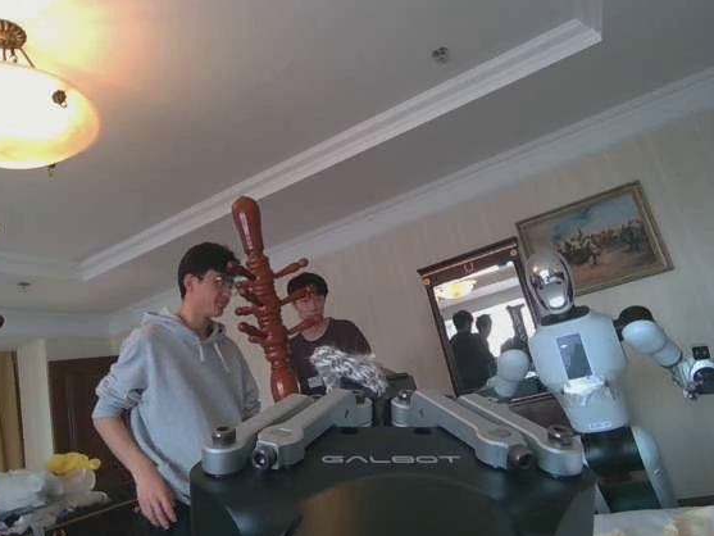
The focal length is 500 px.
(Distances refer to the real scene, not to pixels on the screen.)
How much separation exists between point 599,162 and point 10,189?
3636 millimetres

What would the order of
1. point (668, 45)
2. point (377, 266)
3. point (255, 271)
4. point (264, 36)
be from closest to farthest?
1. point (255, 271)
2. point (264, 36)
3. point (668, 45)
4. point (377, 266)

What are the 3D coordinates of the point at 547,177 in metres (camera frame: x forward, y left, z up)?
(3.525, -1.333, 0.632)

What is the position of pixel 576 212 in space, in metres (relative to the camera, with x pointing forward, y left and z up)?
(3.408, -1.479, 0.377)

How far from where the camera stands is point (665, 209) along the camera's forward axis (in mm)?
3182

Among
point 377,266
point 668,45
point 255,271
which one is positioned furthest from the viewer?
point 377,266

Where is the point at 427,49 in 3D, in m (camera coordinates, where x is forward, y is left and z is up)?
(2.479, -0.347, 1.080)

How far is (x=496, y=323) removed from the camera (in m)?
3.526

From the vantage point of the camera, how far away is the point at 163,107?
241.7cm

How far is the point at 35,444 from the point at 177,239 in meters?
2.457

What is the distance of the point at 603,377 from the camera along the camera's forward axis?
5.310ft

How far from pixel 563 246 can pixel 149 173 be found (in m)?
2.703

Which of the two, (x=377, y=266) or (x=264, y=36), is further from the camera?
(x=377, y=266)

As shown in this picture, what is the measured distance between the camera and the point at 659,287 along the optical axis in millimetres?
3150

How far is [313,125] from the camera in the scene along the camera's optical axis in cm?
289.9

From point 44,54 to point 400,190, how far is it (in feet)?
8.122

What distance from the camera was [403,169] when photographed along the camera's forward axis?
11.440ft

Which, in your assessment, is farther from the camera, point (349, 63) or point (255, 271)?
point (349, 63)

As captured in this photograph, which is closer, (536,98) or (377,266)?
(536,98)

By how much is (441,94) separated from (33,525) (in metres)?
3.353

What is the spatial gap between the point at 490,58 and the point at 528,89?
12.93 inches

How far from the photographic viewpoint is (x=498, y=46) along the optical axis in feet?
8.523

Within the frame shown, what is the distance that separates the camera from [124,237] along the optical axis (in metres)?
3.777
